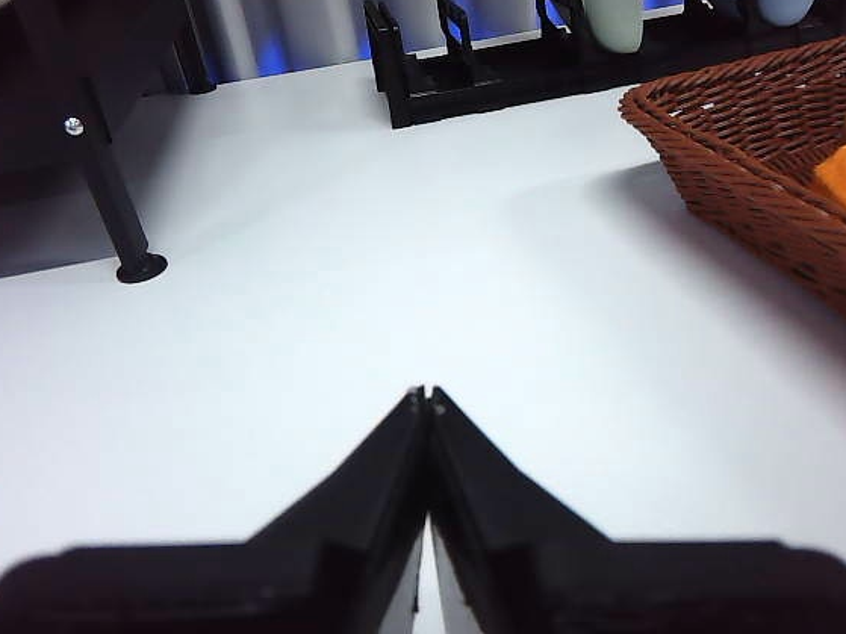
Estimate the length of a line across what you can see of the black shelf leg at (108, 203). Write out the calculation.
Physical size ≈ 7.6 cm
Edges: (86, 158), (146, 278)
Size in the image = √((146 − 86)² + (278 − 158)²) = 134 px
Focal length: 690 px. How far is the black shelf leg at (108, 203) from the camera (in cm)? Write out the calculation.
Depth = focal length × physical size ÷ size in the image = 690 × 7.6 ÷ 134 = 39.1 cm
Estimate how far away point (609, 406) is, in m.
0.27
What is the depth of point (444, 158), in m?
0.50
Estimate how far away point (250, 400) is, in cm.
30.1
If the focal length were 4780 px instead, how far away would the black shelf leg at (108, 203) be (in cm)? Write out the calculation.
Depth = focal length × physical size ÷ size in the image = 4780 × 7.6 ÷ 134 = 271.1 cm
